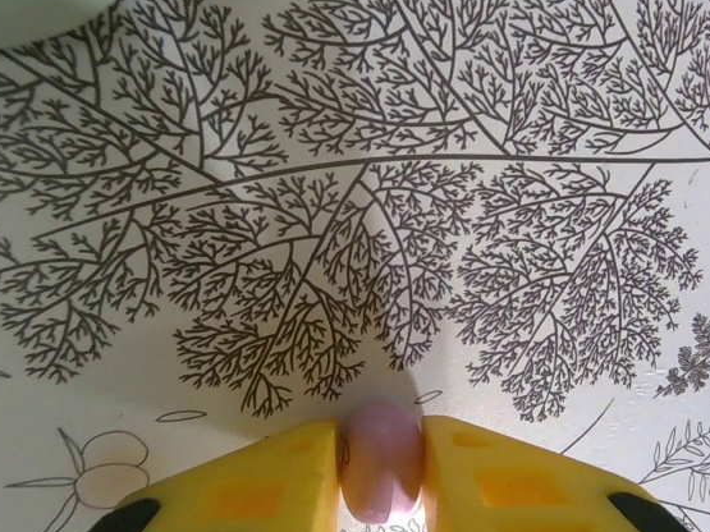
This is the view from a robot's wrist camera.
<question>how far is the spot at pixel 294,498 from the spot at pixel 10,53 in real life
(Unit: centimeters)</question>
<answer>6.8 centimeters</answer>
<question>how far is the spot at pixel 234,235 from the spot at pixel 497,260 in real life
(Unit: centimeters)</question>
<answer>4.9 centimeters</answer>
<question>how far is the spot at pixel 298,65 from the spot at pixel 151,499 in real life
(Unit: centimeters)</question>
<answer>6.4 centimeters</answer>
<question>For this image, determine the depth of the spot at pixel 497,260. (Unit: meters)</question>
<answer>0.095 meters</answer>
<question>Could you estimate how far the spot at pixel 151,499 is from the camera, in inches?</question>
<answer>2.6 inches</answer>
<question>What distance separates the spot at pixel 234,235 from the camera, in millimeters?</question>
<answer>80 millimeters</answer>
